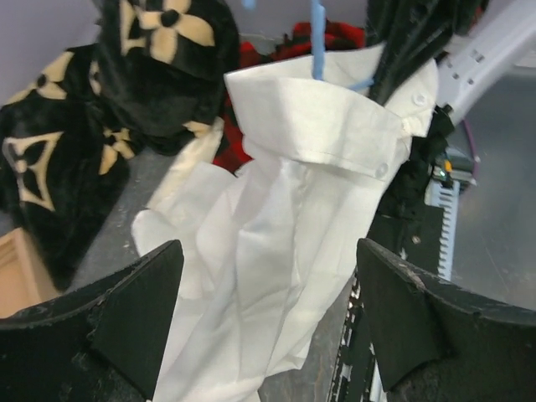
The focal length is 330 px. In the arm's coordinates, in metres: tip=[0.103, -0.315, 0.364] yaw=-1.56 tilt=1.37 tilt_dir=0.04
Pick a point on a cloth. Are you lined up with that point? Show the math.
Cloth: pixel (269, 234)
Spot straight below the gripper: (308, 330)
Error right in the image ≈ -0.003 m
Error up in the image ≈ 0.014 m
Image right, in the arm's axes = (cos(yaw), sin(yaw)) = (cos(-1.56), sin(-1.56)) = (0.011, -1.000)
Image up, in the arm's axes = (-sin(yaw), cos(yaw)) = (1.000, 0.011)
Move = error right * image right + error up * image up = -0.003 * (0.011, -1.000) + 0.014 * (1.000, 0.011) = (0.014, 0.003) m
Goal = tip + move = (0.103, -0.315) + (0.014, 0.003) = (0.117, -0.312) m
Distance to move = sqrt(0.014^2 + 0.003^2) = 0.014 m
Lined up (within 0.02 m)? 0.014 < 0.02, so yes
